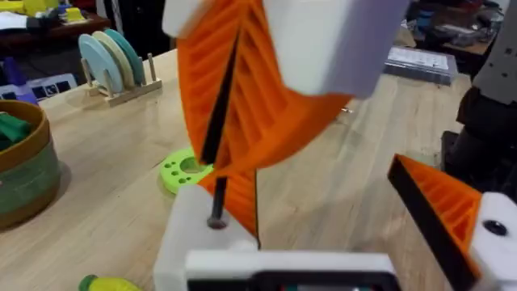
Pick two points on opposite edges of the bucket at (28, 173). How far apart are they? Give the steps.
Actual span ≈ 14.0 cm
Opposite edges: (31, 103), (31, 217)
Span in the image = 217 - 103 = 114 px
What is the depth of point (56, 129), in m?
0.494
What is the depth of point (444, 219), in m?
0.122
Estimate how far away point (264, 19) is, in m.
0.110
